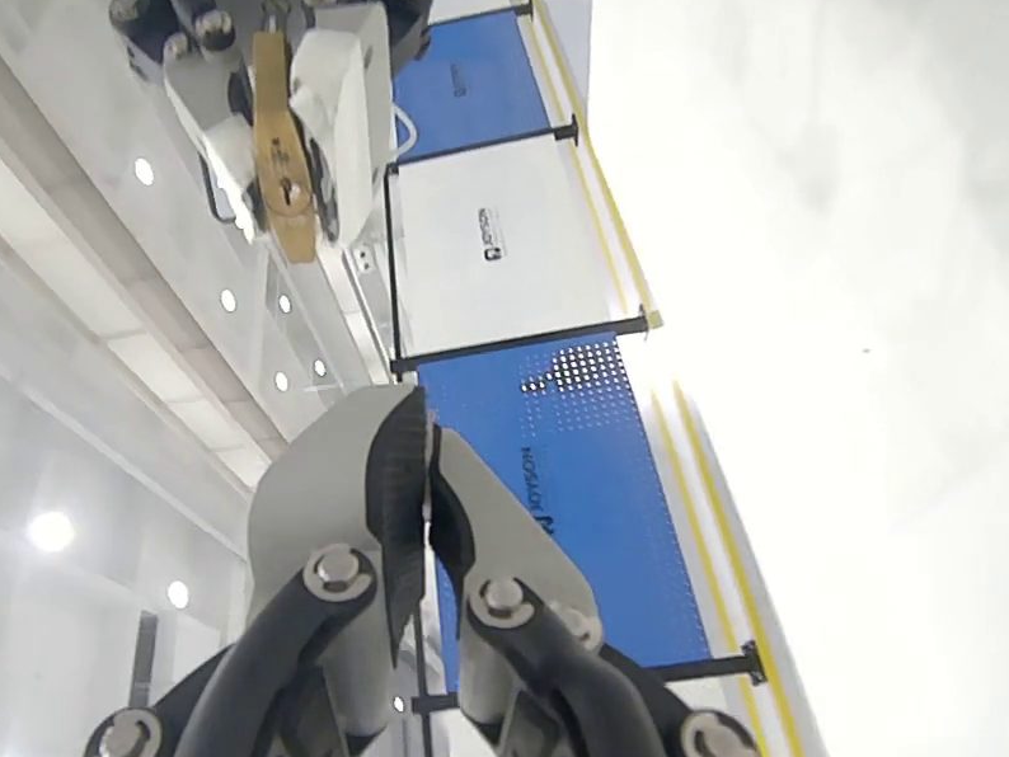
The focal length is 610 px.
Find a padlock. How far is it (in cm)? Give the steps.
Pixel: (281, 174)
Opposite edges: (259, 32), (297, 263)
Span in the image = sqrt((297 - 259)**2 + (263 - 32)**2) = 234 px
Physical span ~ 5.3 cm
Depth = focal length * physical span / span in the image = 610 * 5.3 / 234 = 13.8 cm
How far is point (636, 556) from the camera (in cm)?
220.3
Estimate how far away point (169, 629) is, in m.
4.321
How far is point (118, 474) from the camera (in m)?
4.167
